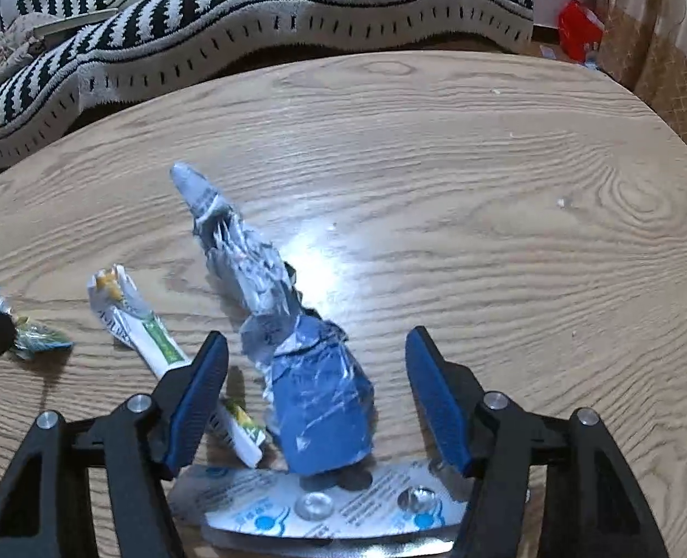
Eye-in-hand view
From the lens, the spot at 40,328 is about 13 cm away.
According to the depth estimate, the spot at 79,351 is 13 cm from the camera.
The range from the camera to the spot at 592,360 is 12 cm.
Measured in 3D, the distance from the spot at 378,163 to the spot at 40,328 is 22 cm.
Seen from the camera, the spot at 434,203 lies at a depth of 17 cm.
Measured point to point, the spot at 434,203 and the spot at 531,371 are 9 cm apart.
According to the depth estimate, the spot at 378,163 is 18 cm from the camera.
